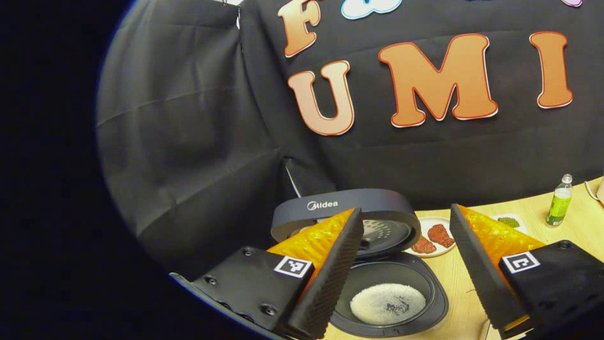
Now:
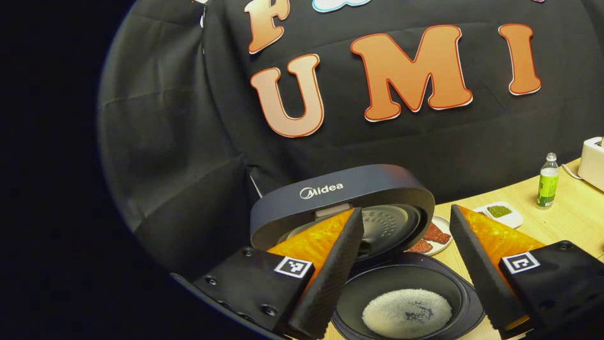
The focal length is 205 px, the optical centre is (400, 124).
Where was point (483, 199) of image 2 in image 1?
[497, 208]
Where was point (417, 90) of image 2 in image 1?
[442, 99]
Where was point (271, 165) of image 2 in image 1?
[306, 157]
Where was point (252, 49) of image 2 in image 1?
[287, 53]
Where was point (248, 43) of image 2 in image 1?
[284, 47]
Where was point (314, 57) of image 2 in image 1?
[345, 64]
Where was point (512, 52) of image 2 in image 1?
[543, 63]
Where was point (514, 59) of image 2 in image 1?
[544, 70]
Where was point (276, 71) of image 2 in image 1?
[310, 75]
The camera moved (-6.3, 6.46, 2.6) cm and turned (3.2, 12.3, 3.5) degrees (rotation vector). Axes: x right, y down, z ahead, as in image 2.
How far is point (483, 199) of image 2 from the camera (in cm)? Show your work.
Same point in image 1: (497, 208)
Lens distortion: too large to triangulate
Depth ≈ 66.2 cm
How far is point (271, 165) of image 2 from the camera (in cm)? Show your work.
Same point in image 1: (306, 157)
Lens distortion: too large to triangulate
Depth ≈ 77.7 cm
